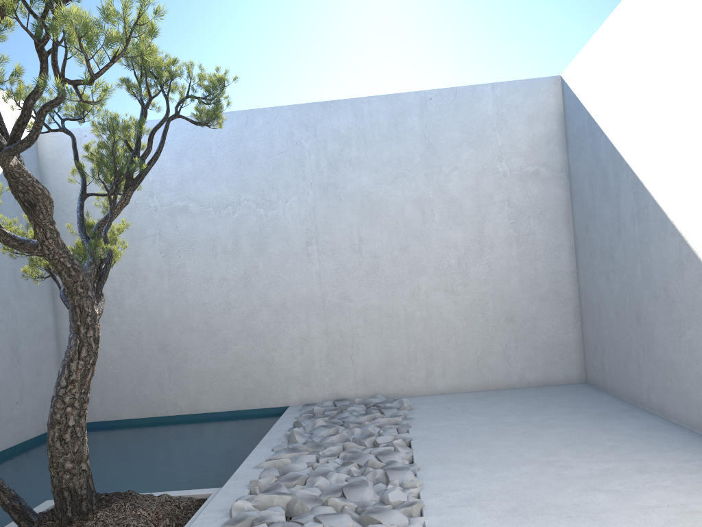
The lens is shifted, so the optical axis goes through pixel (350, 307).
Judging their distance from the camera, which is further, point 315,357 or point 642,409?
point 315,357

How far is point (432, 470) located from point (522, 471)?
1.53ft

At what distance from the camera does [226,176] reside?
18.4 feet

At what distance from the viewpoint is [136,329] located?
5.68 meters

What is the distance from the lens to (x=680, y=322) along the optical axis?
361cm

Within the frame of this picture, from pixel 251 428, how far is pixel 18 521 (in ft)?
7.82

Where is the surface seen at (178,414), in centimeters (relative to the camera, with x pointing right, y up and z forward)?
(-161, -100, 568)

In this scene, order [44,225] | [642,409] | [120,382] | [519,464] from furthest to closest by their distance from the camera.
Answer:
1. [120,382]
2. [642,409]
3. [519,464]
4. [44,225]

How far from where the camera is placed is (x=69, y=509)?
265 cm

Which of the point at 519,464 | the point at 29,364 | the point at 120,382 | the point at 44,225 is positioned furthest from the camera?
the point at 120,382

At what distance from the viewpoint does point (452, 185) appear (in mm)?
5480

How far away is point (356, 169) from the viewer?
5.53m

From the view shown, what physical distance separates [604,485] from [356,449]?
150 cm

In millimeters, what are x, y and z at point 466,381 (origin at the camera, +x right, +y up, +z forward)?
(1052, -676, 5520)

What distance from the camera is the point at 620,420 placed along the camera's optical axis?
13.0 ft

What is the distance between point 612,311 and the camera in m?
4.67

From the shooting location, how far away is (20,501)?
9.02ft

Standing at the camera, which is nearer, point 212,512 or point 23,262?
point 212,512

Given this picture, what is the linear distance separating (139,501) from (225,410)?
9.23 feet

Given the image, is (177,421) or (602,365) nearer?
(602,365)

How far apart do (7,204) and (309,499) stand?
13.0 ft

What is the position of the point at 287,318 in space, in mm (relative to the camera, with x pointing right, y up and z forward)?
(-585, -97, 5598)

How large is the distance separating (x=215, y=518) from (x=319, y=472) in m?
0.68
